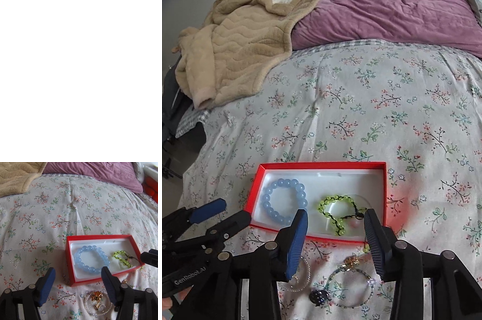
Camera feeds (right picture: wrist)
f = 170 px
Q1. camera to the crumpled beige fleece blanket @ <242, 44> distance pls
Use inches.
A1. It's about 19.9 in away.

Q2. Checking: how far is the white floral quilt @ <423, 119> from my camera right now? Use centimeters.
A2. Close to 24.5 cm.

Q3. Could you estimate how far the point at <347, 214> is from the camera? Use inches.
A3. About 7.2 in.

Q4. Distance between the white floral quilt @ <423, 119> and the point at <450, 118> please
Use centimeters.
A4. It comes to 5.9 cm.

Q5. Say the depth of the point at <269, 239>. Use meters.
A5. 0.229 m from the camera.

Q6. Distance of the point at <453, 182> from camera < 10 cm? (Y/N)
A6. N

